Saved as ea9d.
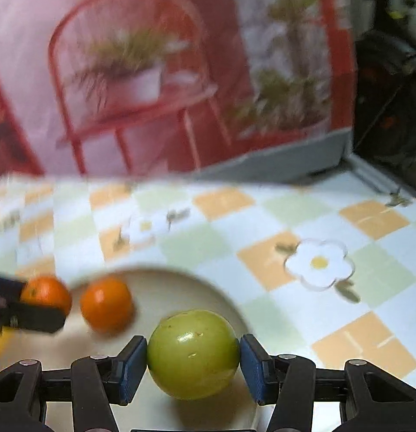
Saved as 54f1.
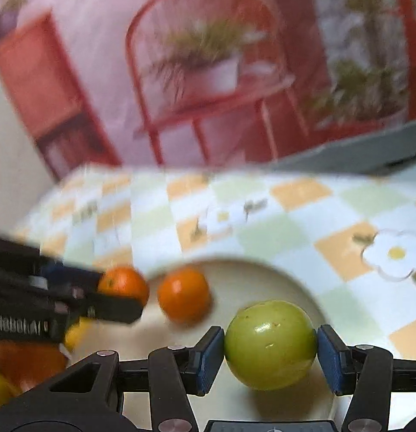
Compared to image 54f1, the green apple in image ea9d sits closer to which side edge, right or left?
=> left
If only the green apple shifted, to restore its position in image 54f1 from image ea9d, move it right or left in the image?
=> right
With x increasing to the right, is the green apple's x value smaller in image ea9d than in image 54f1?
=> yes
